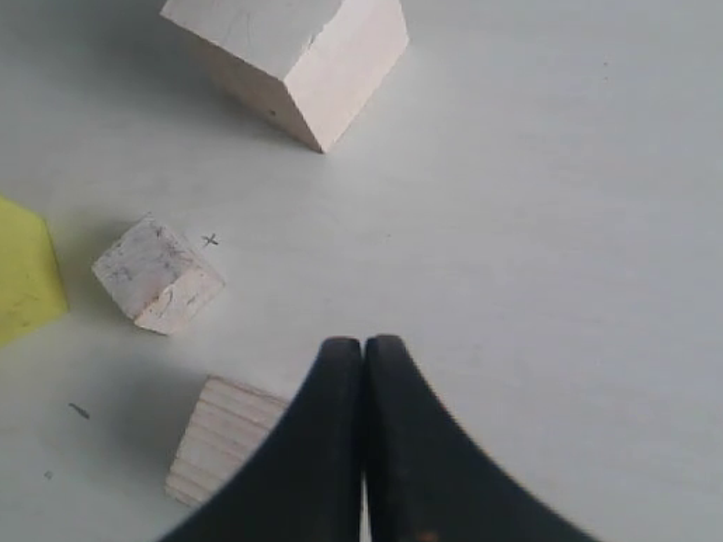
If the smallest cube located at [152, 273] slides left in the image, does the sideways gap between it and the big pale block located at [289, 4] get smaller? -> No
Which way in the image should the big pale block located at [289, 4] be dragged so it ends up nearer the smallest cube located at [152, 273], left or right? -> Left
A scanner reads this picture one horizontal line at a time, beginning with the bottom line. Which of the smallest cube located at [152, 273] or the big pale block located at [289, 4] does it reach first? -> The smallest cube
